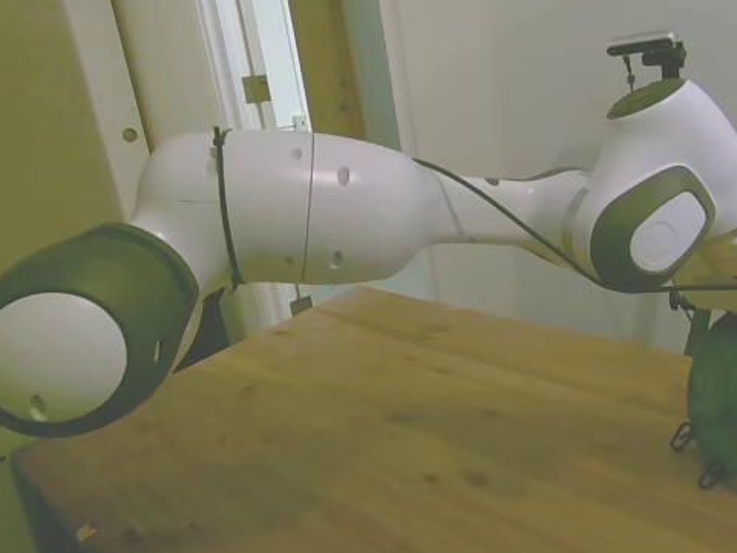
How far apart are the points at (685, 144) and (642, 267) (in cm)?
10.2
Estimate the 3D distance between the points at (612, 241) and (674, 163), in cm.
8.1
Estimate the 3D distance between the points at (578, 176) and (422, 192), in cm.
17.6
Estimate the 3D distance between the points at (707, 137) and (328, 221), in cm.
30.0
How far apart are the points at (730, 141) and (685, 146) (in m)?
0.041
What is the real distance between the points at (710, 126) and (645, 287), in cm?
13.6
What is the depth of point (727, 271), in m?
0.526
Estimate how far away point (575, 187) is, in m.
0.524
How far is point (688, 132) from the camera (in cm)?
47.2
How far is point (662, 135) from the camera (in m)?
0.471
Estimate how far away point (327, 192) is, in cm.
38.8
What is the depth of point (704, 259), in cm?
53.5
